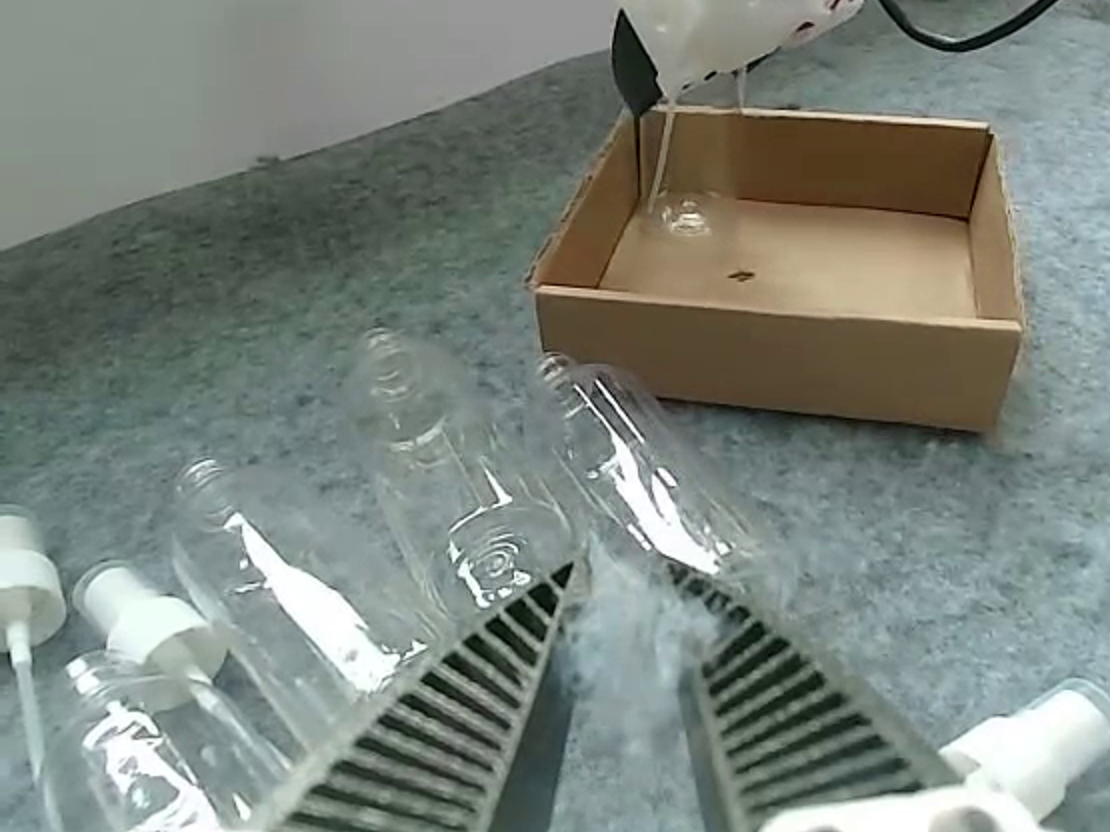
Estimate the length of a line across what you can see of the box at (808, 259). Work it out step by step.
True span ≈ 15.8 cm
Endpoints: (555, 232), (1021, 282)
Span in the image = sqrt((1021 - 555)^2 + (282 - 232)^2) = 469 px
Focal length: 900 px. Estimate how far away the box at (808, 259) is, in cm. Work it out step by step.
Distance from the camera = focal length * true span / span in the image = 900 * 15.8 / 469 = 30.3 cm
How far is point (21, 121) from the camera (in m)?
0.379
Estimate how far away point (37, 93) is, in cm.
37.8
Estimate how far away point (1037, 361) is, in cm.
32.3
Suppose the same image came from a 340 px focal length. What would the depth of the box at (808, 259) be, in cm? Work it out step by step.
Distance from the camera = focal length * true span / span in the image = 340 * 15.8 / 469 = 11.5 cm
